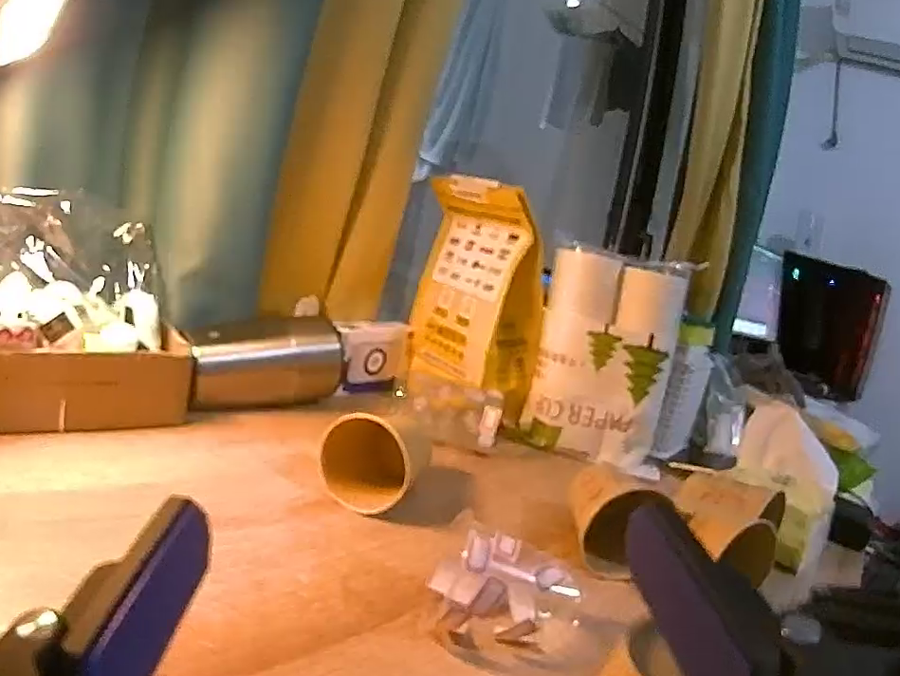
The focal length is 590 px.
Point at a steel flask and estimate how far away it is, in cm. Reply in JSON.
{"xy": [266, 360], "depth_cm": 53.2}
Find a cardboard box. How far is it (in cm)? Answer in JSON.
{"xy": [28, 373], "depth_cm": 35.7}
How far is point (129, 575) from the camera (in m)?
0.085
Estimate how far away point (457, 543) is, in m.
0.396
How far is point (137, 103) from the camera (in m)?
0.485
